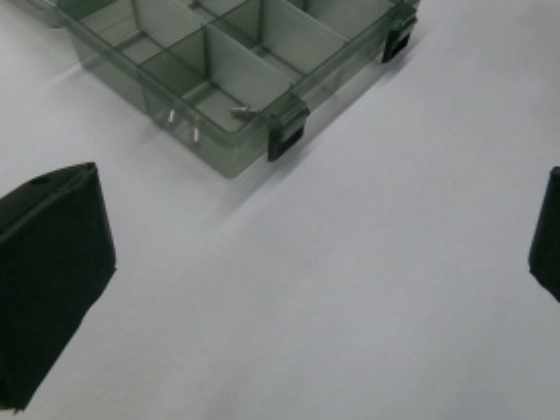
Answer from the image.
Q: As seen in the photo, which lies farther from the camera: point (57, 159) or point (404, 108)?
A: point (404, 108)
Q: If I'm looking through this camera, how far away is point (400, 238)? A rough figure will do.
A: 23 cm
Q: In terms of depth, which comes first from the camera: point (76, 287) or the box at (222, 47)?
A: point (76, 287)
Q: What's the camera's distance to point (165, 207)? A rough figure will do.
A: 23 cm
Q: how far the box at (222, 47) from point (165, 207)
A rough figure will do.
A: 9 cm
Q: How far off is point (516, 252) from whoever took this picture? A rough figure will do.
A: 23 cm
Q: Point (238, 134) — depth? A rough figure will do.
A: 20 cm
